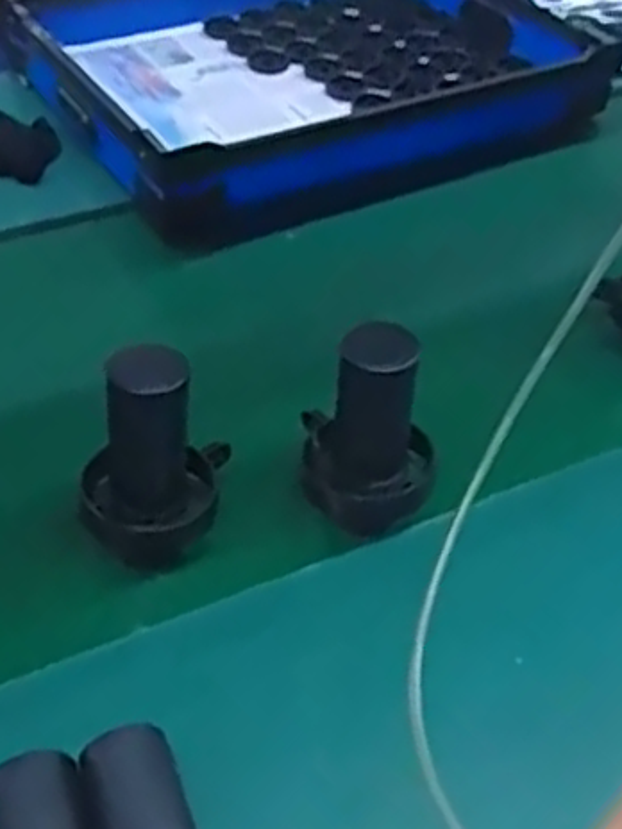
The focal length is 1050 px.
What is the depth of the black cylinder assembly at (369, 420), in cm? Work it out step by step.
Edge pixels: (365, 322), (369, 537)
True size ≈ 15.6 cm
Size in the image = √((369 − 365)² + (537 − 322)²) = 215 px
Depth = focal length × true size ÷ size in the image = 1050 × 15.6 ÷ 215 = 76.2 cm
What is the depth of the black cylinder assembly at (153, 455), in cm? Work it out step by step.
Edge pixels: (179, 351), (135, 567)
True size ≈ 15.3 cm
Size in the image = √((179 − 135)² + (567 − 351)²) = 220 px
Depth = focal length × true size ÷ size in the image = 1050 × 15.3 ÷ 220 = 73.0 cm
